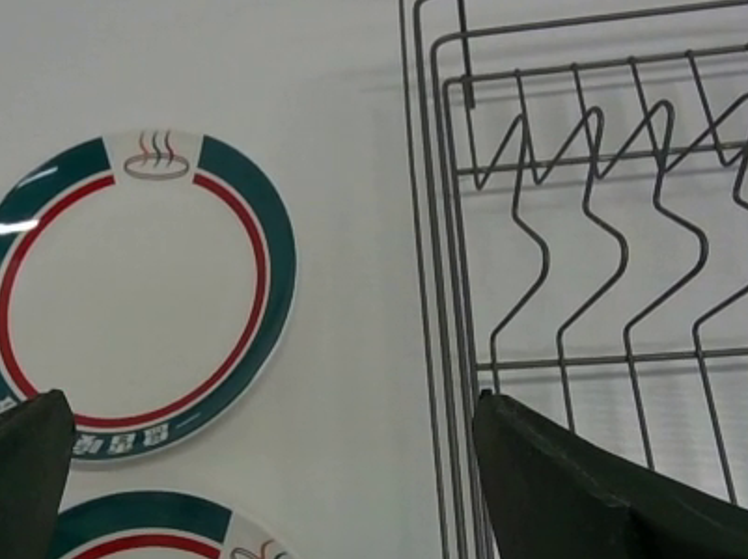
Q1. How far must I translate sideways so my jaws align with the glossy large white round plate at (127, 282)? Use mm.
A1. left 90 mm

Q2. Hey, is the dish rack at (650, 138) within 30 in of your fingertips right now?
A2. yes

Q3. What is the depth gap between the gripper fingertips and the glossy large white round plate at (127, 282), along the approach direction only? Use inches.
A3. roughly 8.0 in

